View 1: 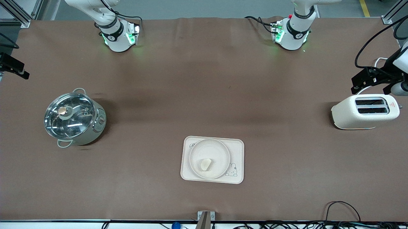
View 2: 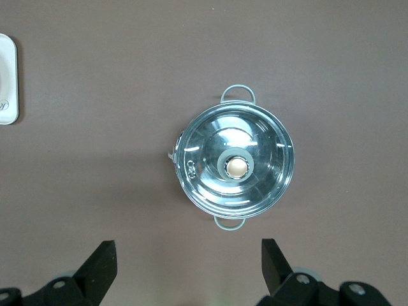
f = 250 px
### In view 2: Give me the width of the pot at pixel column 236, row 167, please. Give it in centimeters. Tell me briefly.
24.3 centimeters or so.

